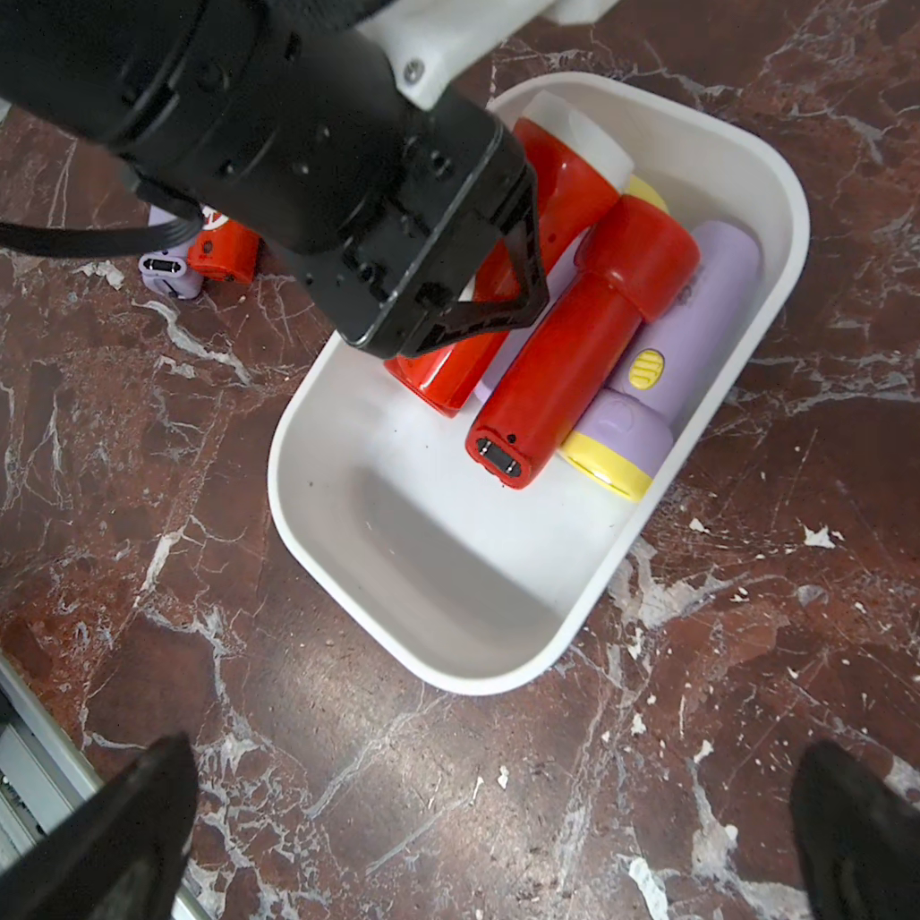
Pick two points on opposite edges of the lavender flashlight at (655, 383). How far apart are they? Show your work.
True size: about 12.2 cm
Endpoints: (597, 480), (747, 234)
Size in the image = sqrt((747 - 597)^2 + (480 - 234)^2) = 288 px
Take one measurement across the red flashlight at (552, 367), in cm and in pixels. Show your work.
True size: about 12.1 cm
Endpoints: (479, 461), (670, 218)
Size in the image = sqrt((670 - 479)^2 + (461 - 218)^2) = 309 px
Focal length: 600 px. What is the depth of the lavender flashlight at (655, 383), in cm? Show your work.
Depth = focal length * true size / size in the image = 600 * 12.2 / 288 = 25.4 cm
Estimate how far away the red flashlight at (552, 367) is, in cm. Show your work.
Depth = focal length * true size / size in the image = 600 * 12.1 / 309 = 23.5 cm
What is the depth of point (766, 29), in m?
0.325
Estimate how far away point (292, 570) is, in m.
0.344
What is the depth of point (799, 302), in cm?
28.9
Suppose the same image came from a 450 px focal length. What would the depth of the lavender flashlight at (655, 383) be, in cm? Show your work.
Depth = focal length * true size / size in the image = 450 * 12.2 / 288 = 19.1 cm
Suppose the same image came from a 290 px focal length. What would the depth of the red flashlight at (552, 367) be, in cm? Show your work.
Depth = focal length * true size / size in the image = 290 * 12.1 / 309 = 11.4 cm
